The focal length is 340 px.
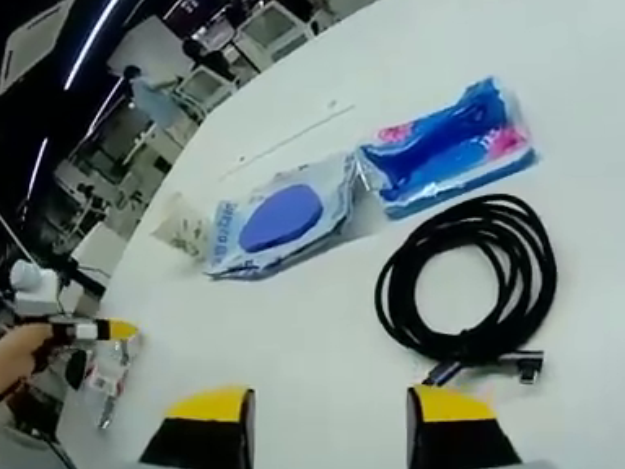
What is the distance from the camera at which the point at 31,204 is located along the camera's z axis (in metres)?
4.098

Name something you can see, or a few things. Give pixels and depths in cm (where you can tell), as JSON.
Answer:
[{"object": "cup", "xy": [179, 227], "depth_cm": 41.1}, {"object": "blue-disc pouch", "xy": [282, 220], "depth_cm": 34.9}, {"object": "coiled black cable", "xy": [469, 280]}]

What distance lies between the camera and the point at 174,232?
41.0cm

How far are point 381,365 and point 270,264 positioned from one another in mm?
159

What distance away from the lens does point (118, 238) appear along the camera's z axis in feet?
6.766

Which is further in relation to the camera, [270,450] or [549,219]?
[270,450]

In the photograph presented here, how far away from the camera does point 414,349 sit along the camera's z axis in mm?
181

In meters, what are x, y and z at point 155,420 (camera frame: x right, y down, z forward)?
(-0.175, 0.205, 0.309)

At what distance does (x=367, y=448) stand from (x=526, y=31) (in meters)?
0.437

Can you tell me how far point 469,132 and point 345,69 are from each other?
375 mm

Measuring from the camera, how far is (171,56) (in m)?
4.652

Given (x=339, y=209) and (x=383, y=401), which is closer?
(x=383, y=401)

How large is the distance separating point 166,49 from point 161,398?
5.749 metres

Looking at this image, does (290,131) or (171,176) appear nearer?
(290,131)

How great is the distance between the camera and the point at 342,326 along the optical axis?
23.5 cm

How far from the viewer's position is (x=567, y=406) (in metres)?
0.112

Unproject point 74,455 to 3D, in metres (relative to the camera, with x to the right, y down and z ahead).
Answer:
(-0.429, 0.391, 0.401)

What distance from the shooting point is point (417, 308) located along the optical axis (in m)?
0.204
